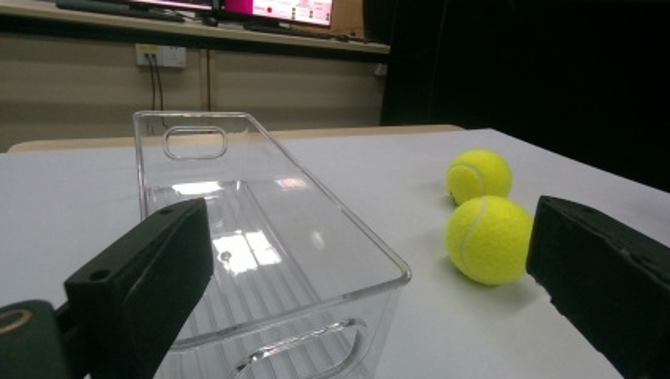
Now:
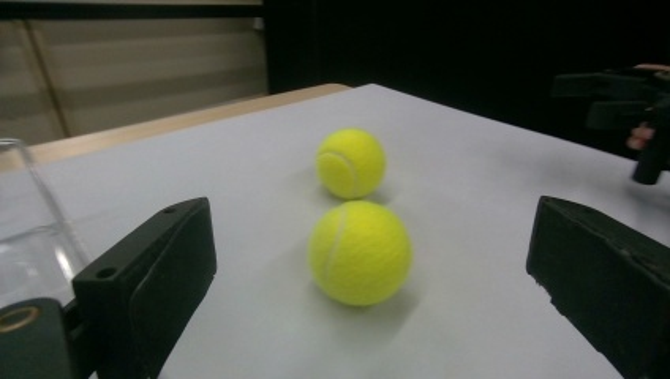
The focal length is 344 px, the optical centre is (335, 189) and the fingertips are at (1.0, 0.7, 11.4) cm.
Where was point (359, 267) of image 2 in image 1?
[495, 241]
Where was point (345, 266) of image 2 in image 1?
[483, 238]
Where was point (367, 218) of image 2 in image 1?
[505, 206]
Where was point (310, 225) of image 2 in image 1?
[439, 221]
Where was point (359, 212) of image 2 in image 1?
[498, 201]
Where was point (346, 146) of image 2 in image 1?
[479, 161]
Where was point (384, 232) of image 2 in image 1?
[520, 219]
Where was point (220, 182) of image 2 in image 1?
[358, 180]
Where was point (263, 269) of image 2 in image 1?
[400, 243]
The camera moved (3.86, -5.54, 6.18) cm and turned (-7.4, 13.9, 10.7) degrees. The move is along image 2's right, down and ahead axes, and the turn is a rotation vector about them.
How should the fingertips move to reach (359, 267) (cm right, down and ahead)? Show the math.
In image 1: (495, 241)
Lens distortion: small
Corrected for the turn = (495, 241) rotated by (7.4, -13.9, -10.7) degrees = (404, 173)
Parallax in y = 173 - 267 = -94 px
Pixels from centre = 173 - 189 = -16 px
Depth = (focal length × move down - pixels from centre × move ahead) / parallax = (344 × (-5.54) - (-16) × 6.18) / (-94) = (-1905.76 - (-98.88)) / (-94) = -1806.88 / (-94) = 19.2 cm
Right of the camera = (x - centre x) × depth / focal length = (359 - 335) × 19.2 / 344 = 1.3 cm
Down from the camera = (y - centre y) × depth / focal length = (267 - 189) × 19.2 / 344 = 4.4 cm
Offset = (right, down, depth) - fingertips = (1.3, 4.4, 19.2) - (1.0, 0.7, 11.4) = (0.3, 3.7, 7.8) cm
Between the fingers? no
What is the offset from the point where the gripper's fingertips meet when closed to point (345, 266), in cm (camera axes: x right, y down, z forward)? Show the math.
In image 1: (483, 238)
Lens distortion: small
Corrected for the turn = (483, 238) rotated by (7.4, -13.9, -10.7) degrees = (394, 173)
Parallax in y = 173 - 266 = -93 px
Pixels from centre = 173 - 189 = -16 px
Depth = (focal length × move down - pixels from centre × move ahead) / parallax = (344 × (-5.54) - (-16) × 6.18) / (-93) = (-1905.76 - (-98.88)) / (-93) = -1806.88 / (-93) = 19.4 cm
Right of the camera = (x - centre x) × depth / focal length = (345 - 335) × 19.4 / 344 = 0.6 cm
Down from the camera = (y - centre y) × depth / focal length = (266 - 189) × 19.4 / 344 = 4.3 cm
Offset = (right, down, depth) - fingertips = (0.6, 4.3, 19.4) - (1.0, 0.7, 11.4) = (-0.4, 3.6, 8.0) cm
Between the fingers? no
